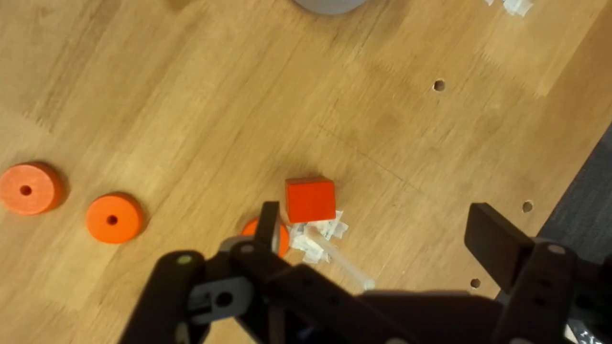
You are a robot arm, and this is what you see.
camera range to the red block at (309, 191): 24.2 cm
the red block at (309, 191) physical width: 3.4 cm
